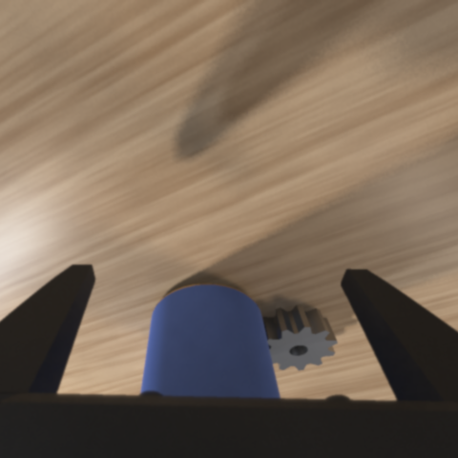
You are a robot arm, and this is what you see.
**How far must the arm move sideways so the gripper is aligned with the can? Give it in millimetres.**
Left by 2 millimeters.

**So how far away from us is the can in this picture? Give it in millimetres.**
Approx. 128 millimeters.

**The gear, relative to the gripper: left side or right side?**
Right.

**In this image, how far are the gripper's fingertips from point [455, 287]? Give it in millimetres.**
Approx. 149 millimeters.

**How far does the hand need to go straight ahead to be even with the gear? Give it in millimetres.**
Approx. 23 millimeters.

